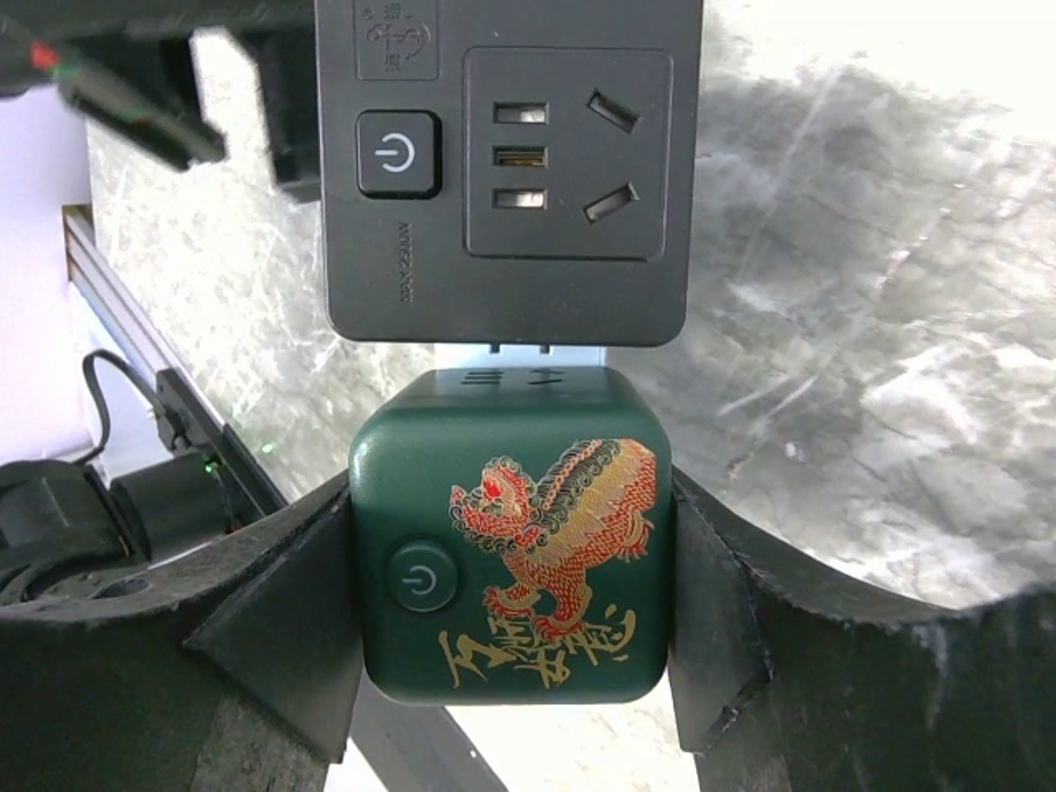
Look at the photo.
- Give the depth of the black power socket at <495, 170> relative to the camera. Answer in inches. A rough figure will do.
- 4 inches.
